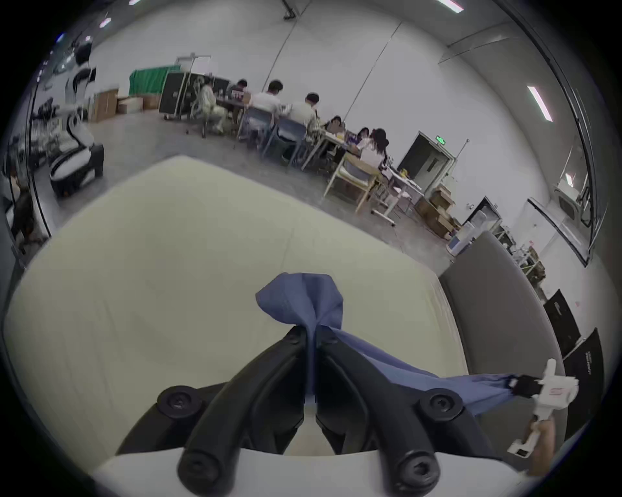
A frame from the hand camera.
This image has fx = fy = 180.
The spot at 236,111 has a depth from the camera of 3.2 m.
The spot at 166,360 has a depth from the camera of 0.3 m.
The spot at 307,104 has a depth from the camera of 2.1 m.
The spot at 247,231 has a depth from the camera of 0.7 m.
